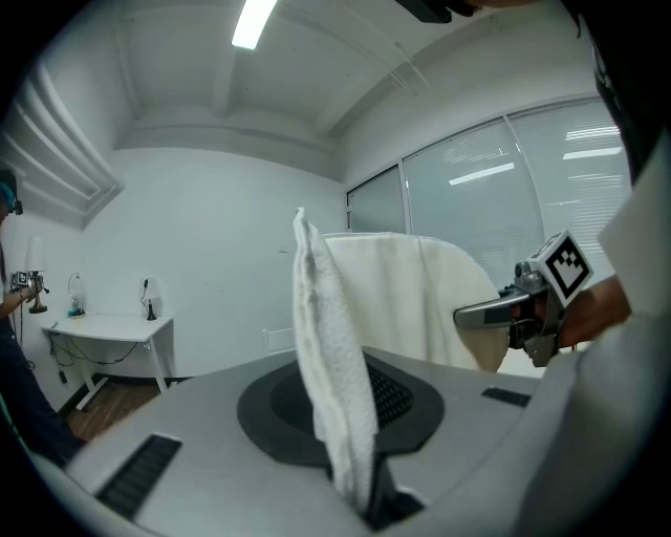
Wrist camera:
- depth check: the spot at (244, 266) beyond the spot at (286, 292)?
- no
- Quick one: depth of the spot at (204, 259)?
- 1.35 m
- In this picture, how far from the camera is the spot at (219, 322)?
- 1.40 m
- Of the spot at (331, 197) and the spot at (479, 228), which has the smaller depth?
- the spot at (479, 228)
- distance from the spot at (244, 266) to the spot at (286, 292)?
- 0.56 m
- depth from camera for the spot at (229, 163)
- 1.46 m
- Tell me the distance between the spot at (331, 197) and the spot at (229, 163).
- 1.44 m
